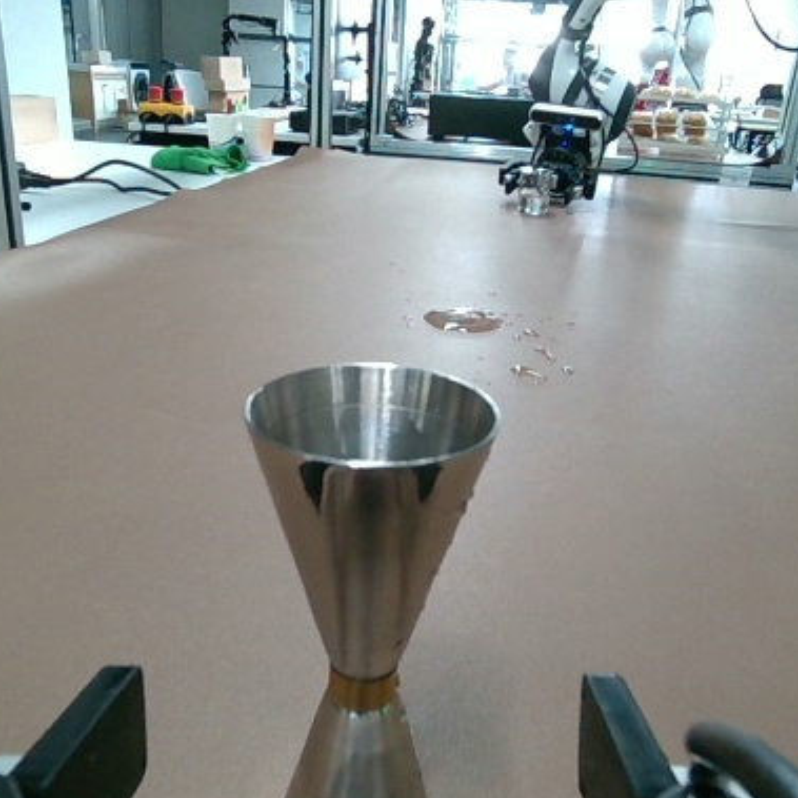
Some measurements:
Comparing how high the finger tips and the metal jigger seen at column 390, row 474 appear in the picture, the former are lower.
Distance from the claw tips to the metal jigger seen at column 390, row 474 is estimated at 6.1 centimetres.
